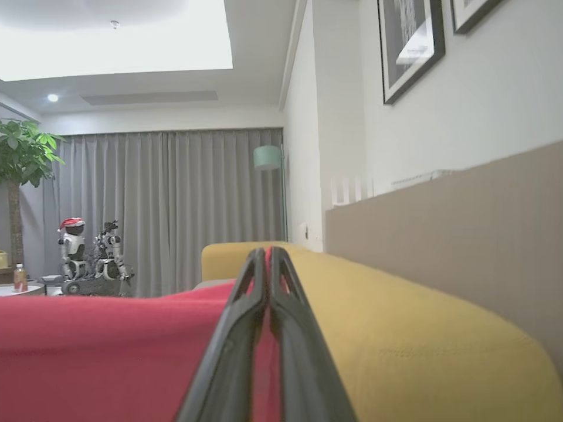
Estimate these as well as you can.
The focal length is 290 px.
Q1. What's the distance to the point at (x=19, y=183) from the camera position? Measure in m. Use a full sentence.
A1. The depth of the point at (x=19, y=183) is 2.691 meters.

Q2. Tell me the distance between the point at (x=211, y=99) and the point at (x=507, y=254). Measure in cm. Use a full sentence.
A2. Measured point to point, the point at (x=211, y=99) and the point at (x=507, y=254) are 352.8 centimeters apart.

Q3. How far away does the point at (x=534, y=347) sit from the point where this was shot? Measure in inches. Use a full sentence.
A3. Measured from the camera, the point at (x=534, y=347) is 12.9 inches away.

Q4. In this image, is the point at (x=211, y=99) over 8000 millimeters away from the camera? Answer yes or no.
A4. no

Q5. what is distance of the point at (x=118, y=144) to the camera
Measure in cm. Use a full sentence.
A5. The point at (x=118, y=144) is at a depth of 351.1 centimeters.

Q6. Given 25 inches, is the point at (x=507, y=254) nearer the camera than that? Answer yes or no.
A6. yes

